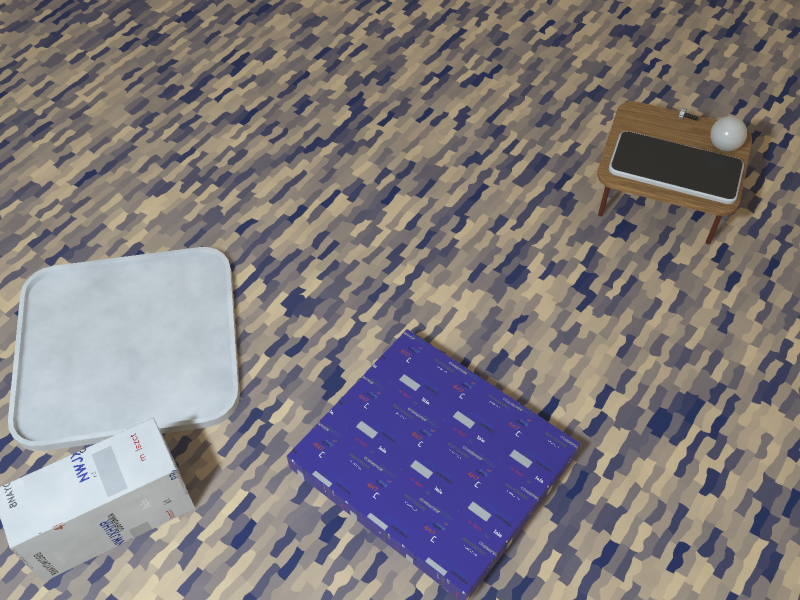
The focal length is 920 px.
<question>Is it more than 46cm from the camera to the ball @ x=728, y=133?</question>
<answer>yes</answer>
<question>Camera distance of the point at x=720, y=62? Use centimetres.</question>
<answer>135cm</answer>
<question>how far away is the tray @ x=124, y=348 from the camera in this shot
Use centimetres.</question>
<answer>107cm</answer>
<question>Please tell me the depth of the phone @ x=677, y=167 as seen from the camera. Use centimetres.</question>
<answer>112cm</answer>
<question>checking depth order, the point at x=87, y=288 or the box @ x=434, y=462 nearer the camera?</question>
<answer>the box @ x=434, y=462</answer>
